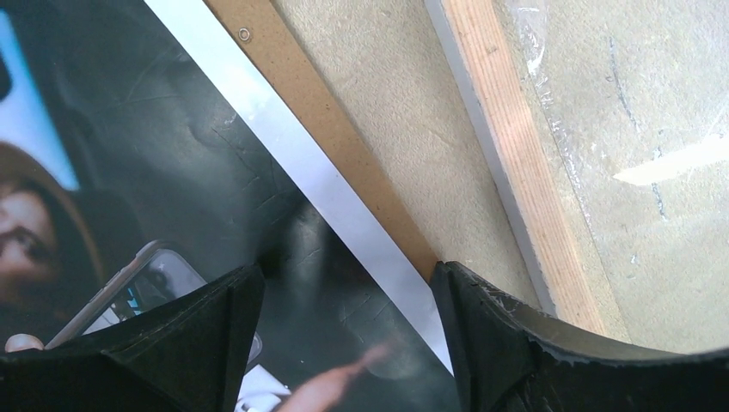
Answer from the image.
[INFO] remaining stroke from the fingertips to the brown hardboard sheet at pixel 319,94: 0.04 meters.
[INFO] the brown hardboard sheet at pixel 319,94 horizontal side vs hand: Left.
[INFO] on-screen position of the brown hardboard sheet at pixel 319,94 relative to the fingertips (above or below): Above.
